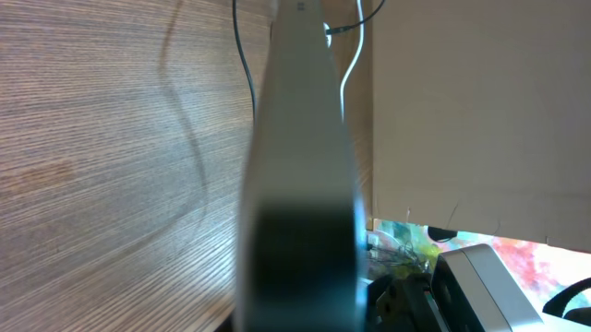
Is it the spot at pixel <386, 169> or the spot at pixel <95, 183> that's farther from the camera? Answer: the spot at pixel <386, 169>
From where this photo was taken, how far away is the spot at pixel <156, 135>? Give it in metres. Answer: 0.304 m
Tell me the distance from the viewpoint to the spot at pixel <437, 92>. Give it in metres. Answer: 0.751 m
